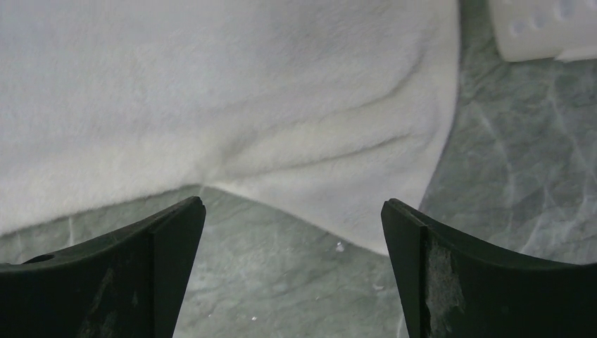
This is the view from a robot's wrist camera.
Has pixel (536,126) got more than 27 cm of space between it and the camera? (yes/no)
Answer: No.
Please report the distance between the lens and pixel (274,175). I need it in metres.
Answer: 0.183 m.
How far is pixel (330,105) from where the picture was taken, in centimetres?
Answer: 17.1 cm.
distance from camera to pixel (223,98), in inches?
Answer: 6.9 in.
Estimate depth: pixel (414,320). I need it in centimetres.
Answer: 10.6 cm.
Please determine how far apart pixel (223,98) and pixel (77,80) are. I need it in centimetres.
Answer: 9.2 cm.
